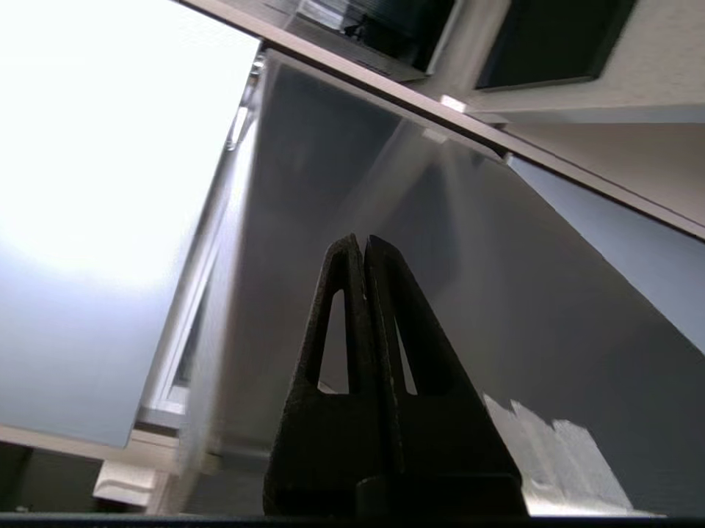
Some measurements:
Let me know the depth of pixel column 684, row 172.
0.89 m

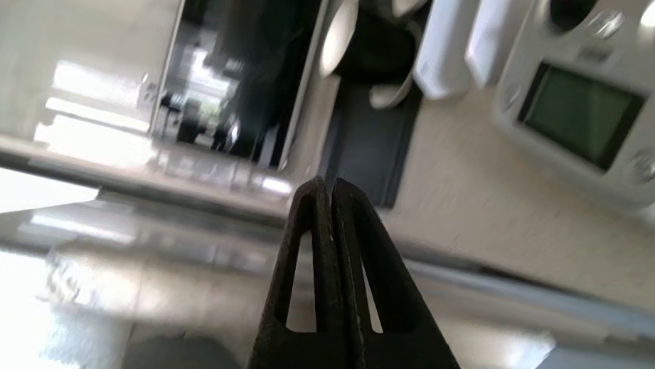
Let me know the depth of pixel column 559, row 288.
0.33 m

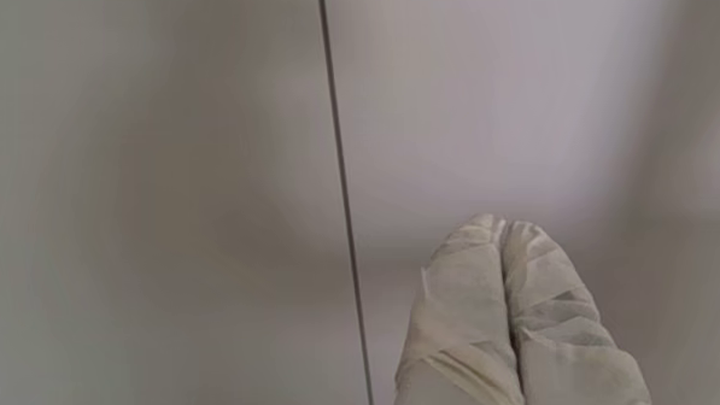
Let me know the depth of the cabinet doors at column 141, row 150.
0.62 m

